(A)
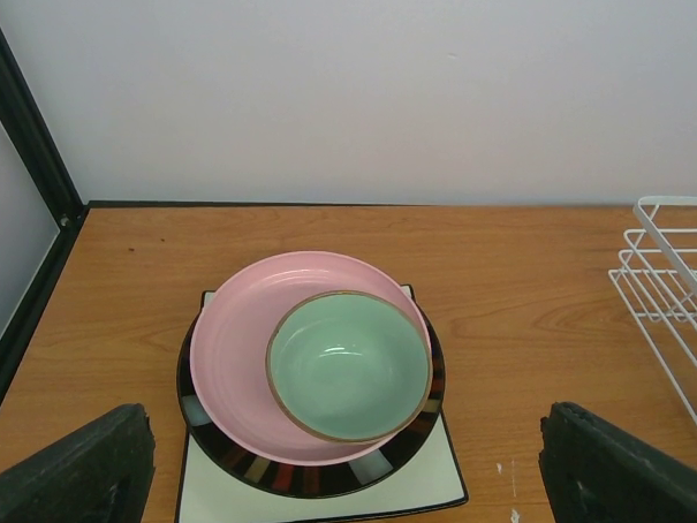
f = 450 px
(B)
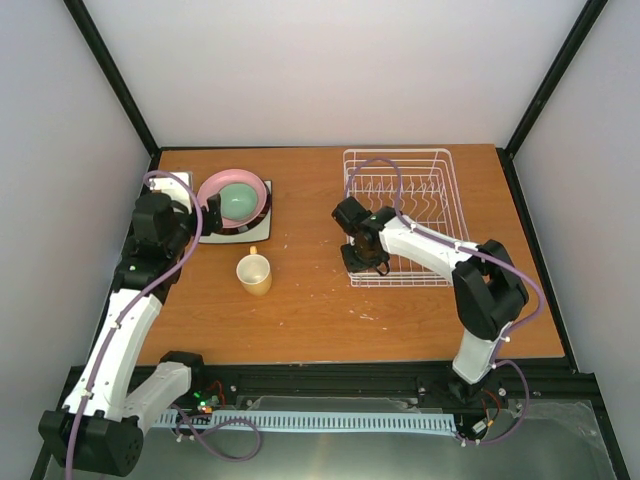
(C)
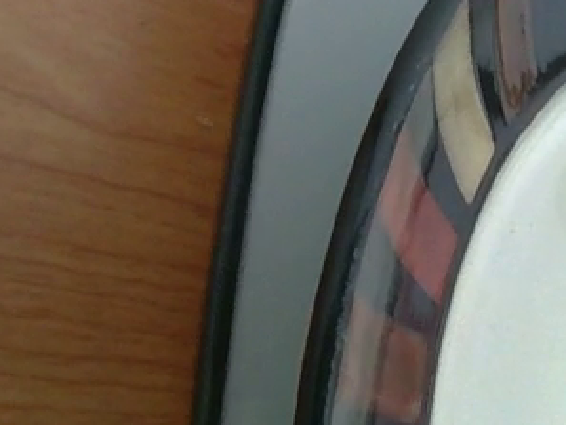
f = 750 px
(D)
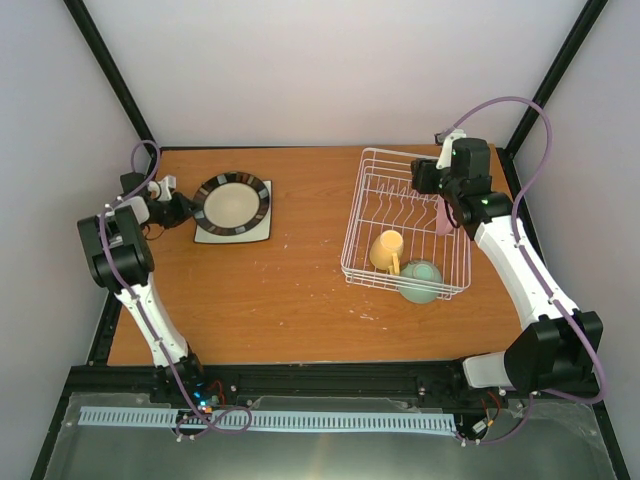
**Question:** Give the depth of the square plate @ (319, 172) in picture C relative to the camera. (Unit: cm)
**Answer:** 12.0

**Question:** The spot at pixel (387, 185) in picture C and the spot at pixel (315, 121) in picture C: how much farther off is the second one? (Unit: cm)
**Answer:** 2.7

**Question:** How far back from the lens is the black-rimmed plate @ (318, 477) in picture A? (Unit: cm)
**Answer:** 31.6

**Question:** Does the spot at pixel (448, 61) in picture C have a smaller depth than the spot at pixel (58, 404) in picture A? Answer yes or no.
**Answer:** yes

